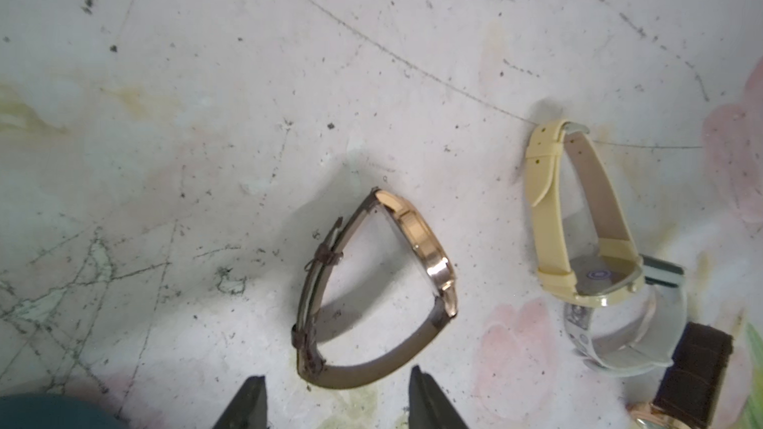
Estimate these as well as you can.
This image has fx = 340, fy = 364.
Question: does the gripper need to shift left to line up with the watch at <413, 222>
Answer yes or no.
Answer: no

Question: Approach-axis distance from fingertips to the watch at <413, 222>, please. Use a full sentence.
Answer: Along the gripper's pointing direction, the watch at <413, 222> lies ahead of the fingertips by 2.1 in.

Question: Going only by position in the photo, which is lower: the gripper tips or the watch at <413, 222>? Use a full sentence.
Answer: In the photo, the gripper tips appear lower than the watch at <413, 222>.

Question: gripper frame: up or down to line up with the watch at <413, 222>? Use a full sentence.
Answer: In gripper coordinates, pointing straight at the watch at <413, 222> requires the gripper to move up.

